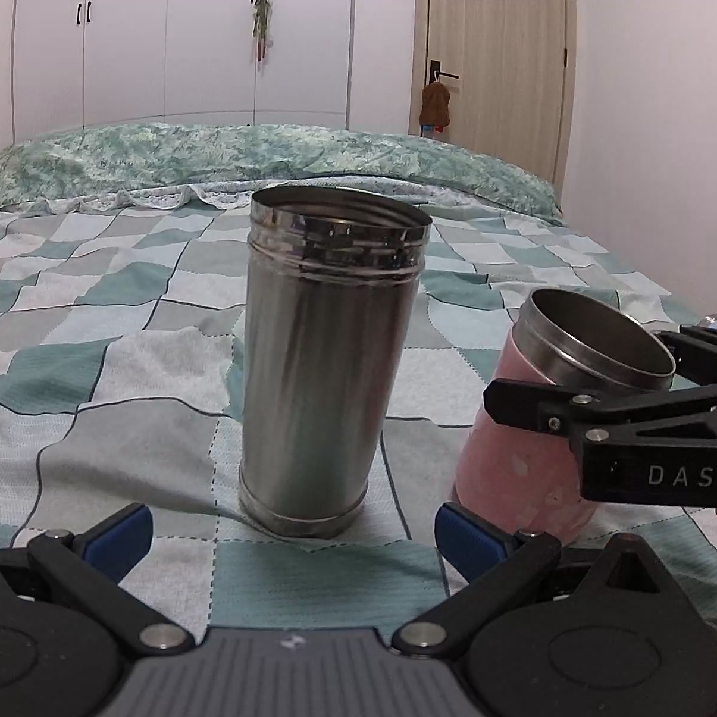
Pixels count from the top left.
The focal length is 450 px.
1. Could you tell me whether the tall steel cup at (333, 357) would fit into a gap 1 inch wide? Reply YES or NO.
NO.
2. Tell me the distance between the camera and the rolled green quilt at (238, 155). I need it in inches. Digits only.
36.0
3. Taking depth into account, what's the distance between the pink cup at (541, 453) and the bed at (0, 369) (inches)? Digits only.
14.4
